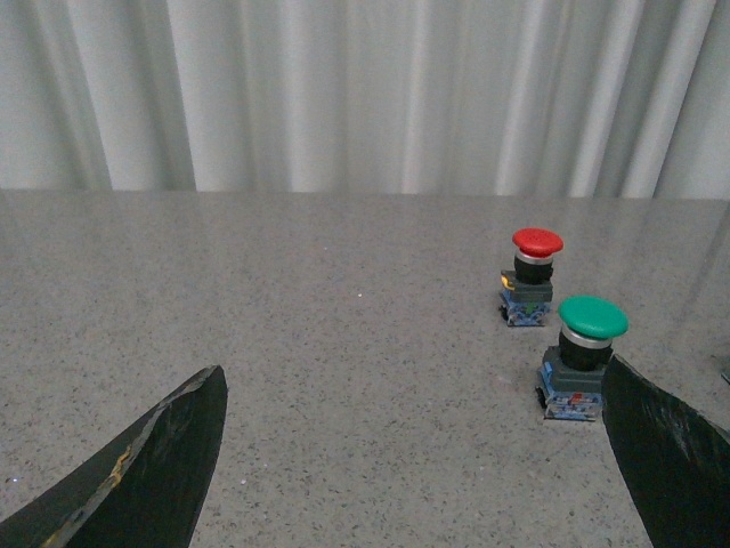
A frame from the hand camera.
- how far the green button located at (591,316) from gripper fingers
Report lengths in inches. Leave out the unit.
= 7.9
- Is the gripper going to be short of the red button located at (536,242) even after moving 6.5 inches in the direction it points? Write 1 for yes and 0 for no.
= 1
- What is the lateral distance, with direction, from the gripper tips to the red button located at (536,242) in inches?
= 4.9 to the right
